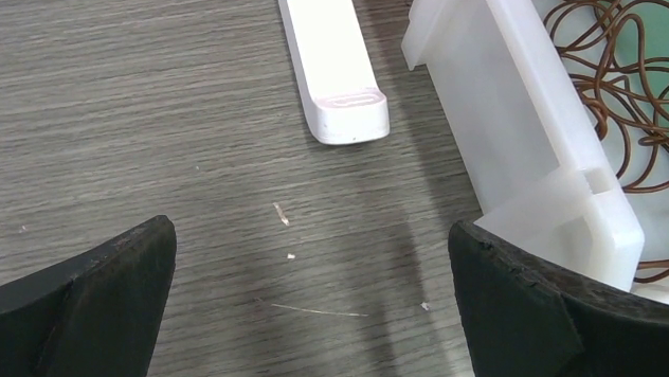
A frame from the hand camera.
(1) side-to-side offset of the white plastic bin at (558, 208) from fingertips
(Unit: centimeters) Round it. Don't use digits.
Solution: right seven centimetres
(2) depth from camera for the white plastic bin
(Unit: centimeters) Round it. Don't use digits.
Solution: thirteen centimetres
